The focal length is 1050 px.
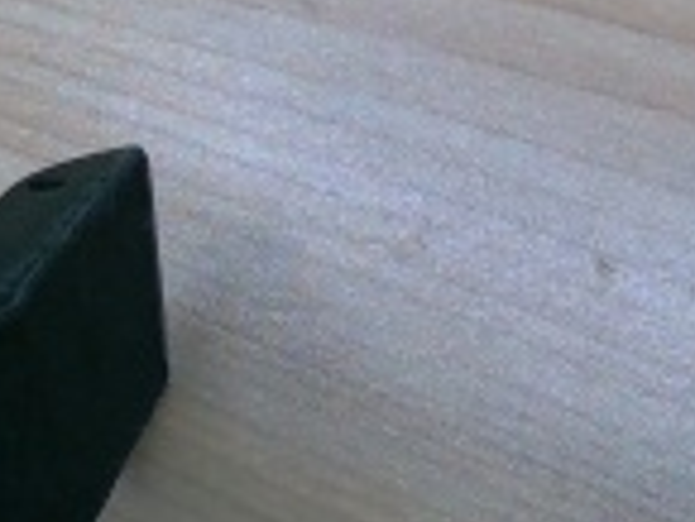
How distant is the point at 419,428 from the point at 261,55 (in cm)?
4.7

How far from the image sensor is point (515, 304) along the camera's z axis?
10.5 centimetres

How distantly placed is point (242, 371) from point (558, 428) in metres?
0.031

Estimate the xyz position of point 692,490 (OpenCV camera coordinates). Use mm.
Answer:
(32, 21, 95)

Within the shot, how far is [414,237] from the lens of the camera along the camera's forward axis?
109 millimetres

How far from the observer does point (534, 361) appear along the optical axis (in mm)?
102

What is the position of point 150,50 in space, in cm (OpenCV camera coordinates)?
(-2.2, -2.4, 12.1)

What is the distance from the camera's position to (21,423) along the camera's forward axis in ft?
0.227

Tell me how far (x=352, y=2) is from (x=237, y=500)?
5.8cm

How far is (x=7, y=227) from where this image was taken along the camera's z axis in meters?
0.077

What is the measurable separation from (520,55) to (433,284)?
0.098ft

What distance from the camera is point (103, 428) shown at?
0.081 m

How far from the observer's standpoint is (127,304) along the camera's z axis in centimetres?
8.5

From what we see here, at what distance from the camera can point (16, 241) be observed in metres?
0.075

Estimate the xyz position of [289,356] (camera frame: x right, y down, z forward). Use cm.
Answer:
(-0.5, 0.9, 10.5)

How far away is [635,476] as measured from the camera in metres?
0.097

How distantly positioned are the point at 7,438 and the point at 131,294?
2.0cm

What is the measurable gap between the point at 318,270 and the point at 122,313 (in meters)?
0.029
